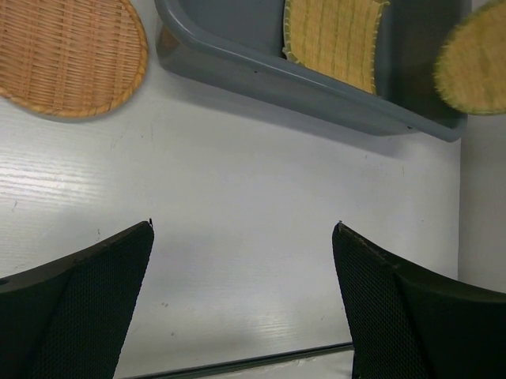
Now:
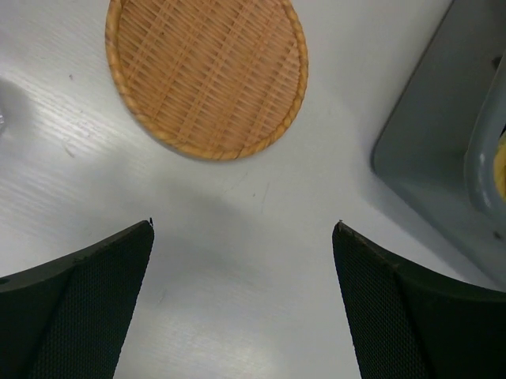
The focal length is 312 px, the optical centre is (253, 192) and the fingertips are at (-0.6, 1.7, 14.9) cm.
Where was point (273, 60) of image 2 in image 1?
[111, 25]
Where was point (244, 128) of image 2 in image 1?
[108, 85]
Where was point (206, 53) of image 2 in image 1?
[51, 36]
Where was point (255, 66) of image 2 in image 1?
[98, 35]
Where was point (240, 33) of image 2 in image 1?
[74, 12]
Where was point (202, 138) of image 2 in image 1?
[75, 102]
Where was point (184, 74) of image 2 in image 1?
[39, 58]
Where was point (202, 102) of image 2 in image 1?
[65, 75]
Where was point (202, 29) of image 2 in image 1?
[39, 18]
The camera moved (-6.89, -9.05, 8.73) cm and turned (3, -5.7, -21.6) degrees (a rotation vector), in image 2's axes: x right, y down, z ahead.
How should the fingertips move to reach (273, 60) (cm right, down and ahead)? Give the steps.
Same point in image 1: (111, 25)
Lens distortion: small
With the camera's turn undone = (111, 25) rotated by (-3, 5.7, 21.6) degrees = (213, 17)
Disparity in x = 213 - 273 = -60 px
Pixels from centre = 213 - 253 = -40 px
Depth = (focal length * move right - pixels from centre * move ahead) / disparity = (312 * (-6.89) - (-40) * 8.73) / (-60) = (-2149.68 - (-349.2)) / (-60) = -1800.48 / (-60) = 30.0 cm
Right of the camera = (x - centre x) * depth / focal length = (273 - 253) * 30.0 / 312 = 1.9 cm
Down from the camera = (y - centre y) * depth / focal length = (60 - 192) * 30.0 / 312 = -12.7 cm
Offset = (right, down, depth) - fingertips = (1.9, -12.7, 30.0) - (-0.6, 1.7, 14.9) = (2.5, -14.4, 15.1) cm
Would closing now pinch that exact spot? no
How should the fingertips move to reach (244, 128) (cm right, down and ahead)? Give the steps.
Same point in image 1: (108, 85)
Lens distortion: small
With the camera's turn undone = (108, 85) rotated by (-3, 5.7, 21.6) degrees = (189, 68)
Disparity in y = 68 - 128 = -60 px
Pixels from centre = 68 - 192 = -124 px
Depth = (focal length * move down - pixels from centre * move ahead) / disparity = (312 * (-9.05) - (-124) * 8.73) / (-60) = (-2823.6 - (-1082.52)) / (-60) = -1741.08 / (-60) = 29.0 cm
Right of the camera = (x - centre x) * depth / focal length = (244 - 253) * 29.0 / 312 = -0.8 cm
Down from the camera = (y - centre y) * depth / focal length = (128 - 192) * 29.0 / 312 = -5.9 cm
Offset = (right, down, depth) - fingertips = (-0.8, -5.9, 29.0) - (-0.6, 1.7, 14.9) = (-0.2, -7.6, 14.1) cm
Would closing now pinch that exact spot? no
